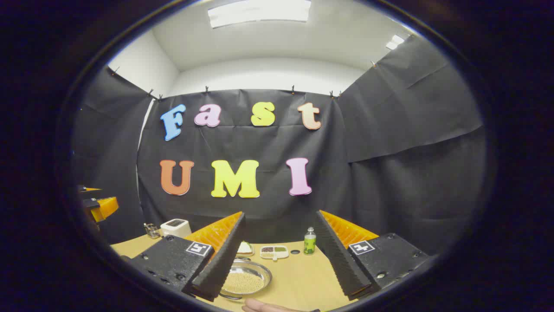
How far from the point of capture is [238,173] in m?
1.011

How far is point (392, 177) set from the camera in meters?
0.611

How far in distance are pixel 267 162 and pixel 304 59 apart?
2.252m

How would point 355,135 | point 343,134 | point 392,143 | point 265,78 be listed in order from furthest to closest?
point 265,78
point 343,134
point 355,135
point 392,143

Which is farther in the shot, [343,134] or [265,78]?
[265,78]

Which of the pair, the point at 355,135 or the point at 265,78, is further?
the point at 265,78

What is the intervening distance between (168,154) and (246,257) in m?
1.002

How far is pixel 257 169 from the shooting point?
3.407 feet

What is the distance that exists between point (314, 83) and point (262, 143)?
4.469ft

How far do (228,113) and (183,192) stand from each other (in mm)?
839

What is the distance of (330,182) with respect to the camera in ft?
3.371

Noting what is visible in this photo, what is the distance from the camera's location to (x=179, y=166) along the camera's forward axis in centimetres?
87.6

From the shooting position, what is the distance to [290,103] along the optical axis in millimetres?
1226

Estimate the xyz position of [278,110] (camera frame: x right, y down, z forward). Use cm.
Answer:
(0.4, -49.4, 118.6)

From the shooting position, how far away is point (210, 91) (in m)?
1.128

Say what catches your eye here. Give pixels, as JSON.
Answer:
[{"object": "pot", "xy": [244, 281]}]

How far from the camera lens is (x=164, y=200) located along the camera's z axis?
2.457 ft

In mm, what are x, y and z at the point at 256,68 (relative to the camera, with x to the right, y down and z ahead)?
(-347, -1612, 1741)
